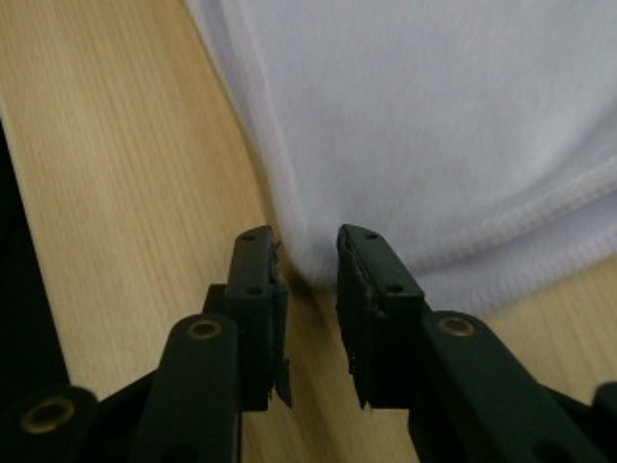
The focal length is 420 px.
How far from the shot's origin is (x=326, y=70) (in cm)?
14.8

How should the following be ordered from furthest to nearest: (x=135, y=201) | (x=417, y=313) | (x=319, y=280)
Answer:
(x=135, y=201) > (x=319, y=280) > (x=417, y=313)

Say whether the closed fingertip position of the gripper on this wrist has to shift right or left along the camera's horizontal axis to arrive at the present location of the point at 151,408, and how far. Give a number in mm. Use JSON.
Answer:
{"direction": "left", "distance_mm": 19}

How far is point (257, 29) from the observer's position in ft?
0.481

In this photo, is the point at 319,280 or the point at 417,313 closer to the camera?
the point at 417,313

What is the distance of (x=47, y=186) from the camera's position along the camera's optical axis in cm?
13.4

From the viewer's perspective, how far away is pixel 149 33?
0.486 ft

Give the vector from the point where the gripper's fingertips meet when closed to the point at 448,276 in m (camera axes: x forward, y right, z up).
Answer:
(0.005, 0.039, -0.006)

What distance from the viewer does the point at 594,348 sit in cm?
13.6

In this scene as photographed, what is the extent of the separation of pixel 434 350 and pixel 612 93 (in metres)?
0.135

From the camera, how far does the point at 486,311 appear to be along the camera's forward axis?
0.124m

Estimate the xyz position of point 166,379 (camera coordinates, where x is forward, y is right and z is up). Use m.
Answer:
(0.057, -0.020, -0.021)

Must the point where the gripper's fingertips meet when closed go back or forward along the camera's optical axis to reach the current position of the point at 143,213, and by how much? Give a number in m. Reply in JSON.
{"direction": "forward", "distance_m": 0.022}

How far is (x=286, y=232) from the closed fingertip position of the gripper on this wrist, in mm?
9

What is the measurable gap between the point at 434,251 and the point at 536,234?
4.7 cm

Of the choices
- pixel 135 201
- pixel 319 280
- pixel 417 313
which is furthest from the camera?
pixel 135 201

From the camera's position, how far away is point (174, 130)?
0.141 m

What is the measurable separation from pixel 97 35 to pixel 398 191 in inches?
4.78

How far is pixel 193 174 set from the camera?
13.8 cm

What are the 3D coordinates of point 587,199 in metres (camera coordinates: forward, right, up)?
(0.141, 0.088, 0.010)

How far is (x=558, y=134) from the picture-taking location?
0.484ft

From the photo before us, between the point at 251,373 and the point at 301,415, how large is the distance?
58 millimetres

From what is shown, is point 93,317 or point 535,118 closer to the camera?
point 93,317

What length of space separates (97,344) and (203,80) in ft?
0.314

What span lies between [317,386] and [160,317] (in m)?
0.053

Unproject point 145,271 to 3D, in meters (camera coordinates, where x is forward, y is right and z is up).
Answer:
(0.130, -0.052, -0.013)
